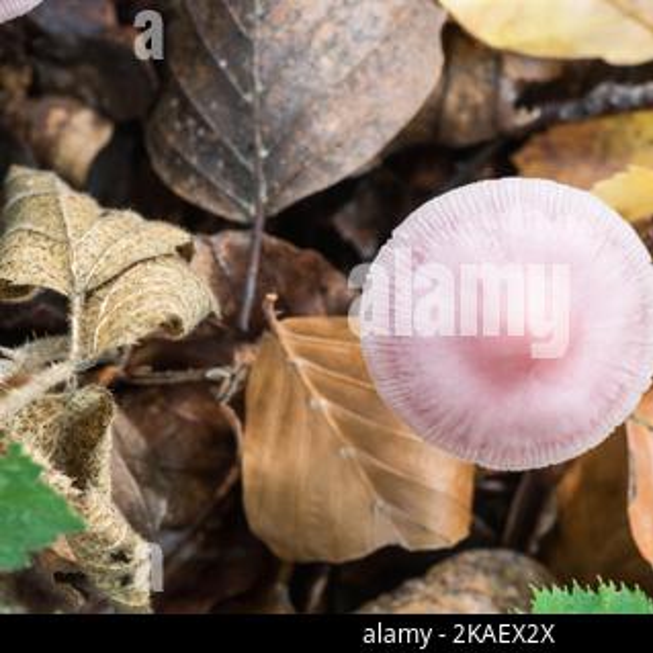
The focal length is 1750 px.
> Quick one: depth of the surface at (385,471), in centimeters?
29.1 cm
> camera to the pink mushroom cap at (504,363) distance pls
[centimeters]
25.6 cm
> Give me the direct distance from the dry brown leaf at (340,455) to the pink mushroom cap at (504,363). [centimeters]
4.6 cm
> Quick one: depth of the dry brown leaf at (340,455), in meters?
0.291 m
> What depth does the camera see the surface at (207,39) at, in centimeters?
29.4 cm
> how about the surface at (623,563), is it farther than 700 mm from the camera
no
